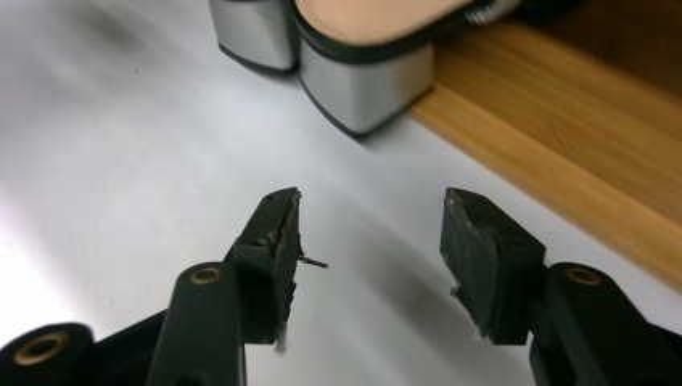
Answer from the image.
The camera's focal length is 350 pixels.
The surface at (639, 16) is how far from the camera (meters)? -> 0.186
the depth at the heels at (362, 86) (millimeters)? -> 139
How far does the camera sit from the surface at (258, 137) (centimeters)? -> 18.6
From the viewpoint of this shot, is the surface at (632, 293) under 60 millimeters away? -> No
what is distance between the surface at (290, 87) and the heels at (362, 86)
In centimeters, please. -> 6.9
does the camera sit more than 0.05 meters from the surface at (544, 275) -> Yes
